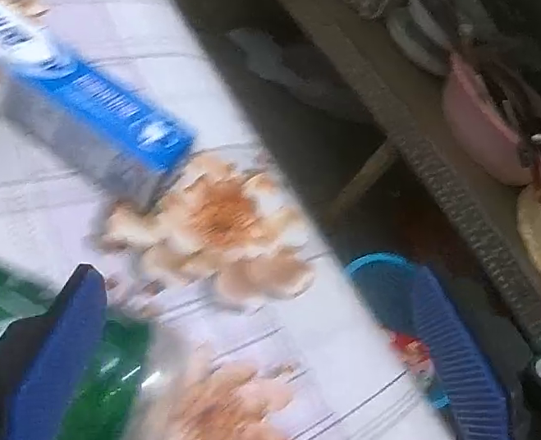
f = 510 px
The point at (337, 58) or the point at (171, 221): which one is nearer the camera?
Answer:
The point at (171, 221).
Tell me the distance from the viewpoint to the point at (460, 159).
Answer:
73.9 cm.
the depth at the point at (363, 270)?
Answer:
74.5 cm.
How far away from the viewer does the point at (72, 222) sit?
Answer:
26.1 cm.
Tell me which of the point at (408, 434) and the point at (492, 266) sits nearer to the lens.
Answer:
The point at (408, 434).
